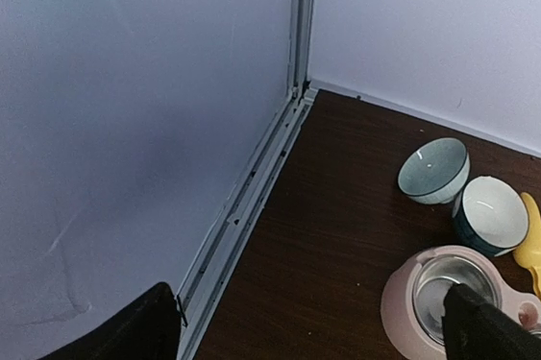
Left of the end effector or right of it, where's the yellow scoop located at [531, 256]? Right
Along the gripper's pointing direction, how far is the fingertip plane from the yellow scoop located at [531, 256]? About 7.7 in
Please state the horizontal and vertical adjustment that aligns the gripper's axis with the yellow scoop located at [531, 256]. Right by 12.1 in and down by 8.2 in
